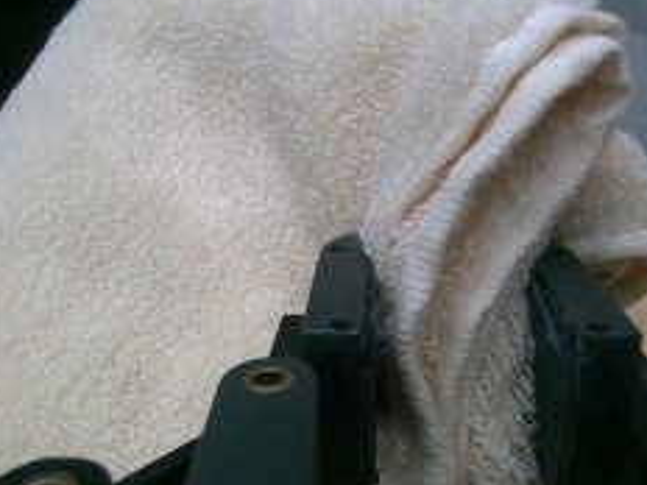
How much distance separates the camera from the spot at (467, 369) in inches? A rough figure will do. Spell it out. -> three inches
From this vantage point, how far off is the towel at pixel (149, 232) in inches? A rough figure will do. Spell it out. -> five inches
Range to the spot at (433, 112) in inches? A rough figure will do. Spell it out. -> three inches
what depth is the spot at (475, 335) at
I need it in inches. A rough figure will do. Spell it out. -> three inches
